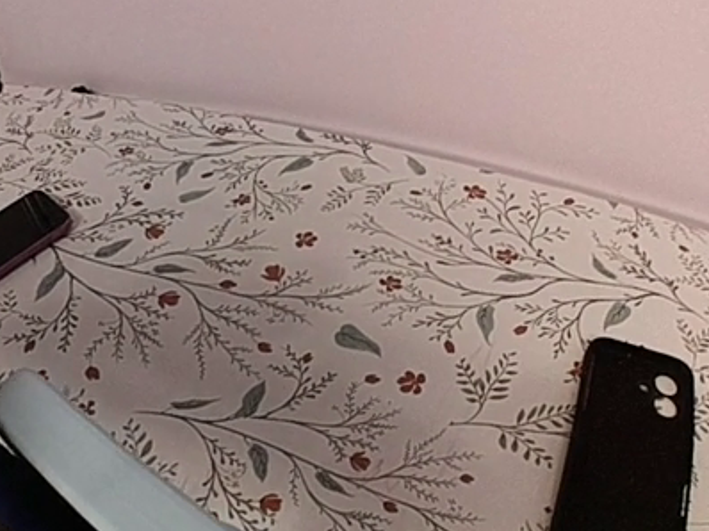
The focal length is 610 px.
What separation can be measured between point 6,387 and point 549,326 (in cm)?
35.1

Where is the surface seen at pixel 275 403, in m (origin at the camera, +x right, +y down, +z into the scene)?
(-0.045, 0.079, 0.341)

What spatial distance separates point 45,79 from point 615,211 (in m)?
0.648

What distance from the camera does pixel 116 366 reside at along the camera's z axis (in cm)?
35.6

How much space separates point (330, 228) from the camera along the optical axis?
0.449 metres

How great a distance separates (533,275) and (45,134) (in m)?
0.484

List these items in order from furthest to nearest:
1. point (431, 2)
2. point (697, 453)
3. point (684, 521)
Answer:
point (431, 2) > point (697, 453) > point (684, 521)

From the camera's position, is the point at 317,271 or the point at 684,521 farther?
the point at 317,271

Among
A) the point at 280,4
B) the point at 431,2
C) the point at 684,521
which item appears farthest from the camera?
the point at 280,4

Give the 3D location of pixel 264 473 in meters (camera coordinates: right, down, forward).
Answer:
(-0.047, 0.111, 0.309)

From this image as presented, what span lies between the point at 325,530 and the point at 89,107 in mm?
506

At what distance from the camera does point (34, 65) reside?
2.118 feet

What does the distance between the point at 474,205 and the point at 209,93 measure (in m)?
0.299

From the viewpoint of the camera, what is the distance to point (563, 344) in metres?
0.374

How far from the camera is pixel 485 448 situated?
32.2 centimetres

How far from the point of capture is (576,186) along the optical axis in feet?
1.684

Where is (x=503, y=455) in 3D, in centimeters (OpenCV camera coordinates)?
(8.3, 10.4, 31.8)

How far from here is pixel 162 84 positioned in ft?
1.986

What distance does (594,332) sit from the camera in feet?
1.253

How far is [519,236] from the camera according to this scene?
0.447 meters

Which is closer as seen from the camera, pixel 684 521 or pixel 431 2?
pixel 684 521

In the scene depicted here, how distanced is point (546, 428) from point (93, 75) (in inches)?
23.39
